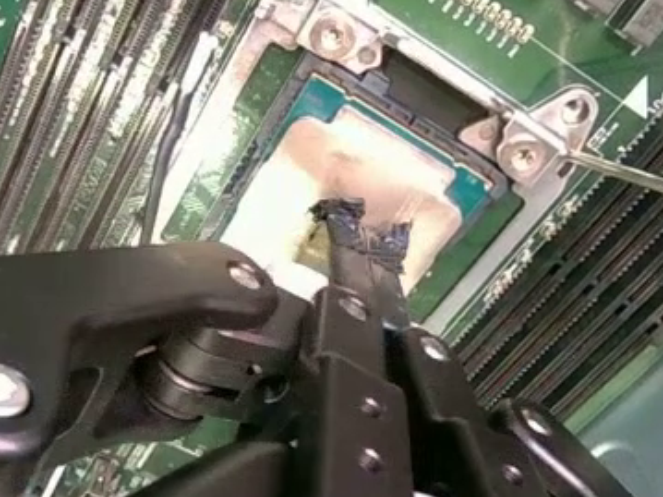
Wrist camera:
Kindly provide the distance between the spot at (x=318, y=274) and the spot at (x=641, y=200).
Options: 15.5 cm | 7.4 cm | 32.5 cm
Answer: 7.4 cm
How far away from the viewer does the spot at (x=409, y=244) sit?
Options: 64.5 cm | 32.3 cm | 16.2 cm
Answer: 16.2 cm
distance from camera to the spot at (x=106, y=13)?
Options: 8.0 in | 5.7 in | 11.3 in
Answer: 5.7 in
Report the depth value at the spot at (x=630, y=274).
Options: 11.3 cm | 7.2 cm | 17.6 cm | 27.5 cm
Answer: 17.6 cm
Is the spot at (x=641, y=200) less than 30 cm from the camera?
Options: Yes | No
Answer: Yes
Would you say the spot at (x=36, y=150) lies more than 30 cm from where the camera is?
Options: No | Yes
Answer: No
